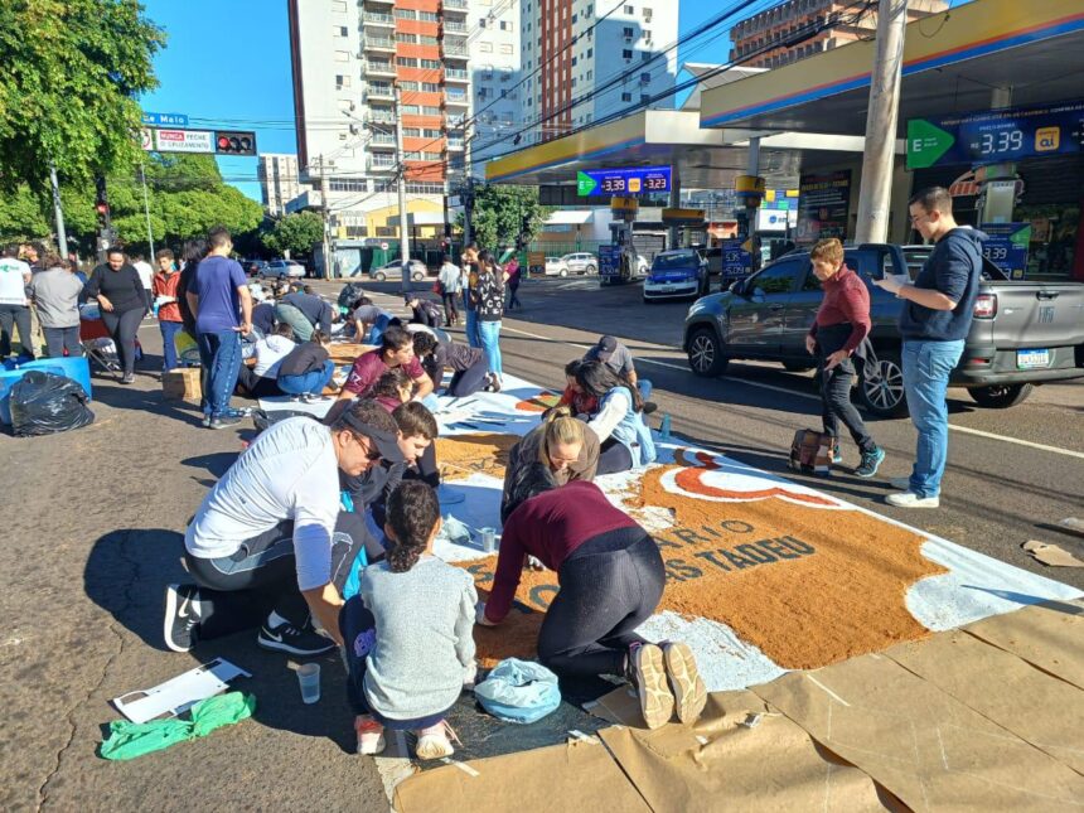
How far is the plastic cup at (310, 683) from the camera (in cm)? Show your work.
Opposite edges: (307, 663), (310, 704)
Physical size ≈ 17.1 cm
Apparent size = √((310 − 307)² + (704 − 663)²) = 41 px
Focal length ≈ 740 px
Depth = focal length × physical size / apparent size = 740 × 17.1 / 41 = 308.6 cm
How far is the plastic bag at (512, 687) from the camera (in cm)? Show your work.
Opposite edges: (473, 692), (561, 692)
Physical size ≈ 34.3 cm
Apparent size = 561 − 473 = 88 px
Depth = focal length × physical size / apparent size = 740 × 34.3 / 88 = 288.4 cm
